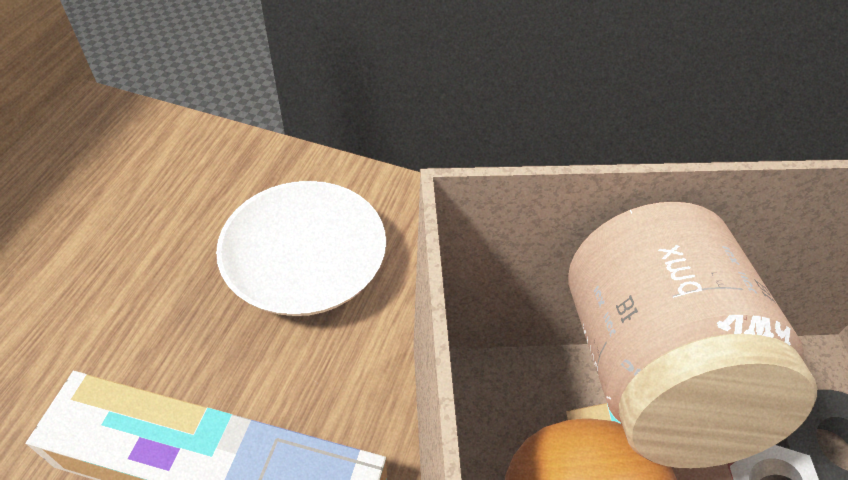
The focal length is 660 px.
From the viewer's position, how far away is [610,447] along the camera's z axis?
29.4 centimetres

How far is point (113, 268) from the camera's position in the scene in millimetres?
476

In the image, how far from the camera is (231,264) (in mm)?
455

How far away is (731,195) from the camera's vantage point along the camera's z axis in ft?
1.092

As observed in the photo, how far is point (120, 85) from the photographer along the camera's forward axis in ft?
5.767

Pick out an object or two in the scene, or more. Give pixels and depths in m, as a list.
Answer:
- bowl (301, 248): 0.488 m

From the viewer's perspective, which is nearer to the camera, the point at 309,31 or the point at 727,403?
the point at 727,403

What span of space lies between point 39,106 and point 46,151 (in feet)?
0.158

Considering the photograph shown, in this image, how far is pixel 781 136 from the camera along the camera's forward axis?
0.788 metres

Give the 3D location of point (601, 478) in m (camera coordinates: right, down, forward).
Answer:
(0.076, 0.103, 0.284)

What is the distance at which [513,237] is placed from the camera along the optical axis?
34.9 centimetres

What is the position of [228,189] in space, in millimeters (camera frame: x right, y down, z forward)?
(-156, -40, 527)

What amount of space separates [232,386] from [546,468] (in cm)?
21.9

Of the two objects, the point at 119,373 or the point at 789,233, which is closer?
the point at 789,233

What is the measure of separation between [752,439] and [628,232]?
104 mm

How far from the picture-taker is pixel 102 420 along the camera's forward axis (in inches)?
14.40

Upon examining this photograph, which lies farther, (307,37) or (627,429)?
(307,37)

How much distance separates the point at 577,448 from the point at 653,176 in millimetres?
133
